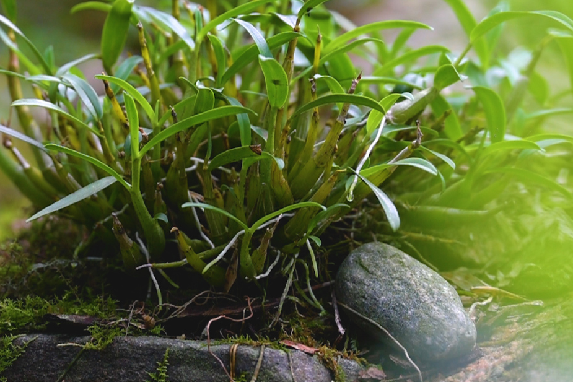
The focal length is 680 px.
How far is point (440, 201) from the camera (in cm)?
49.6
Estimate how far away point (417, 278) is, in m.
0.43
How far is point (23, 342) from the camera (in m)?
0.44
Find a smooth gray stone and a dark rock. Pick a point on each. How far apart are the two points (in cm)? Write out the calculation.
Smooth gray stone: pixel (407, 303), depth ≈ 41.7 cm
Dark rock: pixel (127, 375), depth ≈ 41.8 cm
Gap across the image ≈ 17.7 cm
Depth gap = 41.8 − 41.7 = 0.1 cm
Straight-line distance = √(gap across the image² + depth gap²) = √(17.7² + 0.1²) = 17.7 cm
